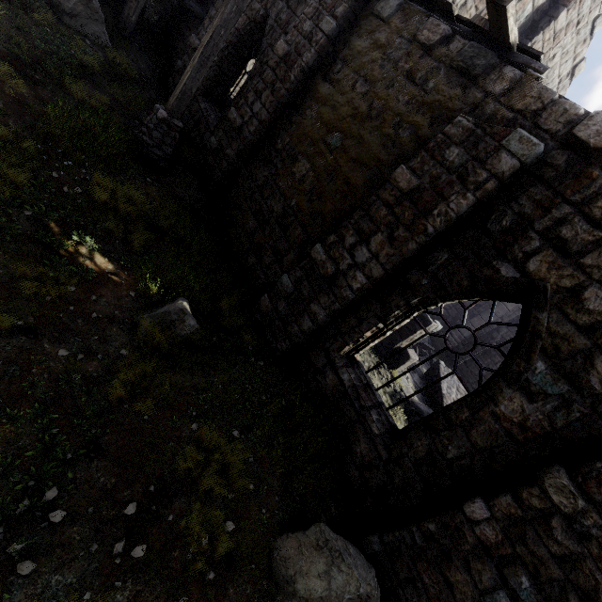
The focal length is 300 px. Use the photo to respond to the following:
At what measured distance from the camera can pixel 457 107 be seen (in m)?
5.02

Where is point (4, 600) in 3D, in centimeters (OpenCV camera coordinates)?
(-236, 238, 239)

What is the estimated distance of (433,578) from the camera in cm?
397

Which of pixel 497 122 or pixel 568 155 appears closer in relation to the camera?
pixel 568 155

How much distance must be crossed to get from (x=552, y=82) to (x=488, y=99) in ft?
33.2

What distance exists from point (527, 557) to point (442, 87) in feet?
22.6

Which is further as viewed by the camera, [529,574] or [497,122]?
[497,122]

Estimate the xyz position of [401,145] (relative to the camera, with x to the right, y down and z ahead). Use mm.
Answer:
(1841, -2861, 5531)

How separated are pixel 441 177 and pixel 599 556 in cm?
493

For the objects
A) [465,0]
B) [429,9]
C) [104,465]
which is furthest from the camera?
[465,0]

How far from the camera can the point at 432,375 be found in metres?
12.3

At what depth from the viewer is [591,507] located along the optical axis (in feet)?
10.6

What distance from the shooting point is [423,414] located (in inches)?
361

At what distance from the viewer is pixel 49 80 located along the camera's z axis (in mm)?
6676

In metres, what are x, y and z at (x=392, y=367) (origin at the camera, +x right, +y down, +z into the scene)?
(3.04, 2.20, 9.98)

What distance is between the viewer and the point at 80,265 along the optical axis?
4742 millimetres

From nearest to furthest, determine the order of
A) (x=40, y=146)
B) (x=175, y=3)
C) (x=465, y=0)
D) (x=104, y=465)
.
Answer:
(x=104, y=465)
(x=40, y=146)
(x=465, y=0)
(x=175, y=3)

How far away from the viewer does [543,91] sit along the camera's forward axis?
171 inches

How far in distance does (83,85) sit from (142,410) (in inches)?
339

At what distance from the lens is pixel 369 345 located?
224 inches

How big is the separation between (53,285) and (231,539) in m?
4.26

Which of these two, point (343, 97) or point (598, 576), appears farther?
point (343, 97)

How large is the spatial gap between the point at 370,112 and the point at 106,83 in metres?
7.71
